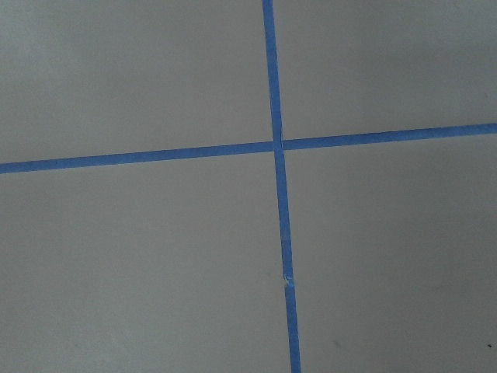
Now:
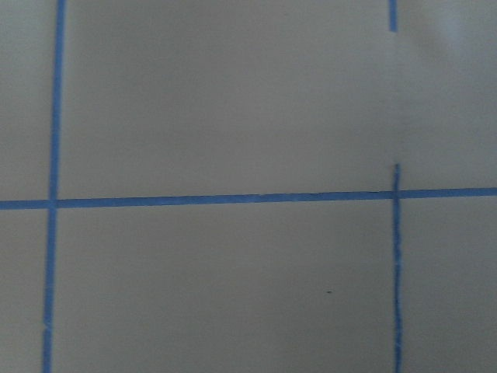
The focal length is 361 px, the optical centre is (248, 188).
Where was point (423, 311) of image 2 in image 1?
out of view
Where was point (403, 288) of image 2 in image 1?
out of view
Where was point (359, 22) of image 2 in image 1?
out of view
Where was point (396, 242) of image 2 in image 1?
out of view
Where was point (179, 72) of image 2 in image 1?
out of view
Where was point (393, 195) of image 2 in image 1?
out of view
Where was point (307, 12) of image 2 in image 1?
out of view
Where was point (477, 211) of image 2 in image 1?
out of view
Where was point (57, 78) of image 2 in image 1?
out of view
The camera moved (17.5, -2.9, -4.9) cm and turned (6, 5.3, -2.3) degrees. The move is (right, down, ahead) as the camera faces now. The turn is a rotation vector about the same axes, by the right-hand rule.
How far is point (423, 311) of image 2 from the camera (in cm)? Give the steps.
Match in image 1: out of view, so can't triangulate
Depth by eye ≈ 41.9 cm
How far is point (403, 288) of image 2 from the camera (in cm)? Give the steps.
Match in image 1: out of view, so can't triangulate
Depth by eye ≈ 41.8 cm
